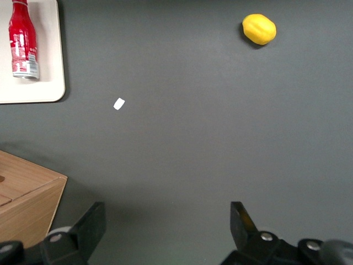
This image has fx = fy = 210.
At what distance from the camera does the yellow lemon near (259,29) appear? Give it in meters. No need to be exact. About 0.48 meters
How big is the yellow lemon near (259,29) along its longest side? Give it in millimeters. About 84 millimeters
